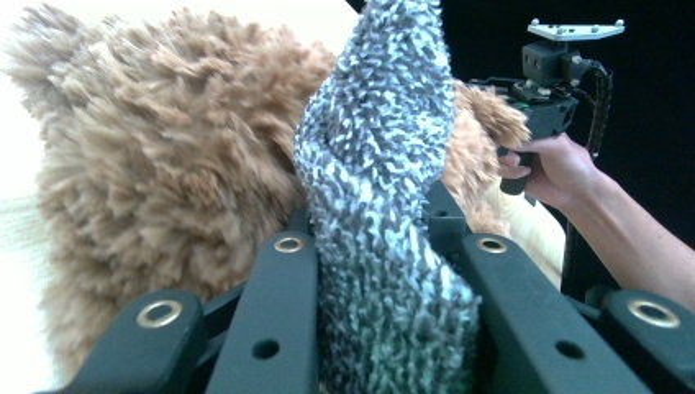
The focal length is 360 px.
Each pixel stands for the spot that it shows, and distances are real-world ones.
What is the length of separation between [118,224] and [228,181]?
32 millimetres

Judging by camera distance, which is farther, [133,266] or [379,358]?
[133,266]

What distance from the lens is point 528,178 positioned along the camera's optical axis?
14.17 inches

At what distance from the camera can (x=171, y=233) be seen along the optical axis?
0.100m

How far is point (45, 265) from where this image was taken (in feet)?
0.505

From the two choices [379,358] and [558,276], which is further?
[558,276]

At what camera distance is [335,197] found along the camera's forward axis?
0.079 m

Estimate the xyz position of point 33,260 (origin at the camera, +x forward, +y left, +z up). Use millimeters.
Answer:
(152, 136, -27)

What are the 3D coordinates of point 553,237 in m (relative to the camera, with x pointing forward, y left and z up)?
(0.472, -0.274, -0.053)

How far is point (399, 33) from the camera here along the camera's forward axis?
8.6cm

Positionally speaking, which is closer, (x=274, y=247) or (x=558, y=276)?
(x=274, y=247)

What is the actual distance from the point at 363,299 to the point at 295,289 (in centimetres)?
1.5

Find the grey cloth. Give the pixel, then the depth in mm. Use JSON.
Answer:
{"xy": [386, 204], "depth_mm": 75}

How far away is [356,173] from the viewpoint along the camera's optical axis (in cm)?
8.1

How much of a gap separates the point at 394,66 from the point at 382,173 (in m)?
0.027

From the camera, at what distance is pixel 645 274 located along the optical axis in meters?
0.334

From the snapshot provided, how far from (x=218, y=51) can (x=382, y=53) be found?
0.052m

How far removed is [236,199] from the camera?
103 mm
